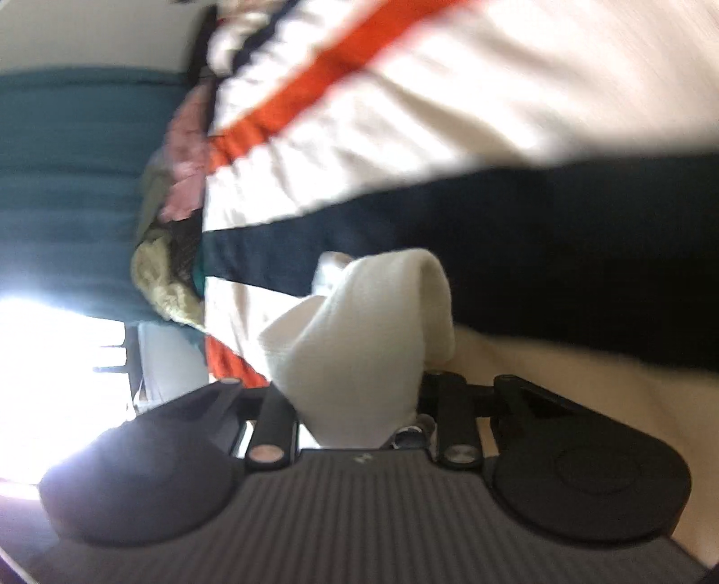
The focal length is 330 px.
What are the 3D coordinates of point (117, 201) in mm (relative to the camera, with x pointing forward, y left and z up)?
(1315, 1256, 400)

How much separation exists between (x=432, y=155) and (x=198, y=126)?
126.9cm

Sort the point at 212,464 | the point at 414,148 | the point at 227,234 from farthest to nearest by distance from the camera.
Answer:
1. the point at 227,234
2. the point at 414,148
3. the point at 212,464

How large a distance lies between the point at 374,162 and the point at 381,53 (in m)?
0.09

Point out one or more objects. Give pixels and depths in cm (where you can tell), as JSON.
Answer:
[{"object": "white cloth", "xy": [359, 324]}, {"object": "blanket", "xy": [494, 90], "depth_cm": 13.2}]

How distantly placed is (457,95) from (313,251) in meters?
0.17

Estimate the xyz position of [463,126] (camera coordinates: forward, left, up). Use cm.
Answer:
(14.9, -4.8, 7.6)

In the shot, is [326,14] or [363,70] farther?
[326,14]

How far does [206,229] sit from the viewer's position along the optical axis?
60.4 cm

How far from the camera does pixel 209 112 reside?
38.70 inches

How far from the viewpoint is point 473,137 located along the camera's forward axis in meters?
0.14

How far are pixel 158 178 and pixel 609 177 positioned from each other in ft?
5.19

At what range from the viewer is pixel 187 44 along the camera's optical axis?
1248 millimetres

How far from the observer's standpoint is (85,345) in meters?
1.34

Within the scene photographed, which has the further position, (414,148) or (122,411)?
(122,411)

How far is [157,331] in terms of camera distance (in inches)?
58.48

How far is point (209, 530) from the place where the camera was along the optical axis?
36 millimetres

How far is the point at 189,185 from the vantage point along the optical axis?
113.0 cm
